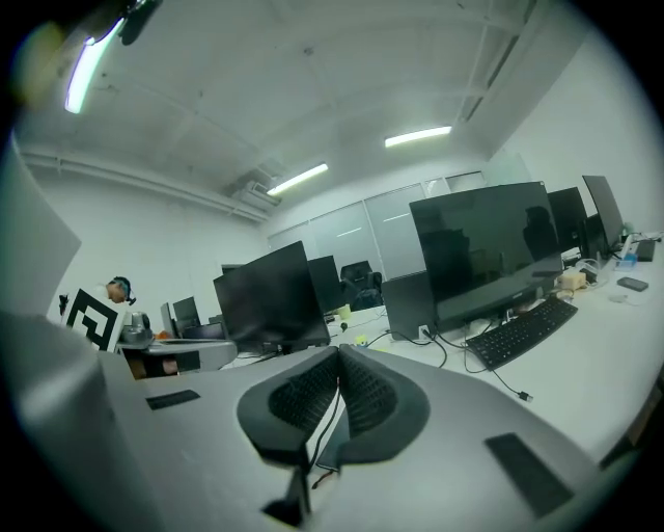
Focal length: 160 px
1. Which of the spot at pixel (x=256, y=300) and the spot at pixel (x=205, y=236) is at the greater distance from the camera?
the spot at pixel (x=205, y=236)
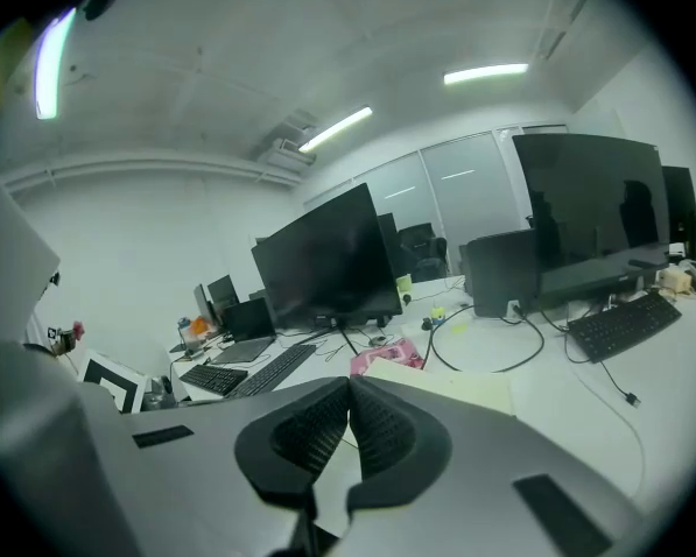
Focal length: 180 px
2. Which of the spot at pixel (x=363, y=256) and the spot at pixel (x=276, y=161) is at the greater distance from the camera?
the spot at pixel (x=276, y=161)
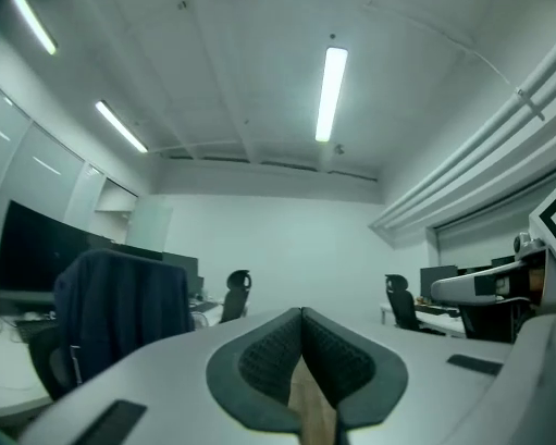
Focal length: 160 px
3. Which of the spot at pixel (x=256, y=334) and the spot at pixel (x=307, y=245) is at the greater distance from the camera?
the spot at pixel (x=307, y=245)
